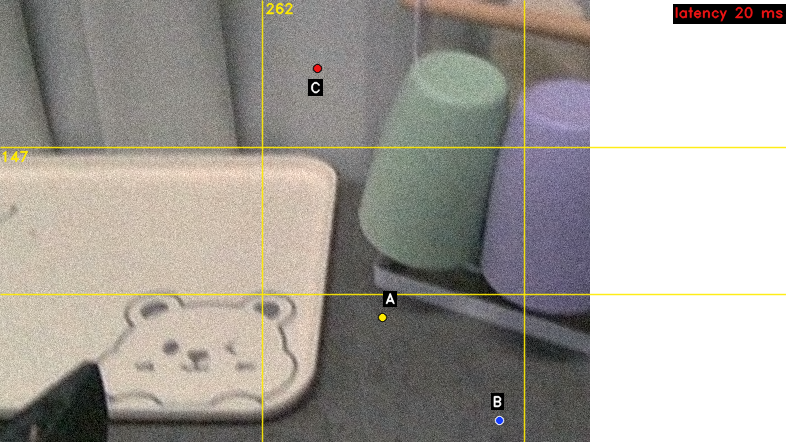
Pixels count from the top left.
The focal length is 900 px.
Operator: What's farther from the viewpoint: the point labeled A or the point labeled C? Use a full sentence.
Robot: Between the point labeled A and the point labeled C, the one lying at greater depth is the point labeled C.
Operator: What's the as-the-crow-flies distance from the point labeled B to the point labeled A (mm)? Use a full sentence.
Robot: The straight-line distance between the point labeled B and the point labeled A is 107 millimeters.
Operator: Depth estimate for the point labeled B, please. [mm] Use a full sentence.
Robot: In this image, the depth of the point labeled B is roughly 471 millimeters.
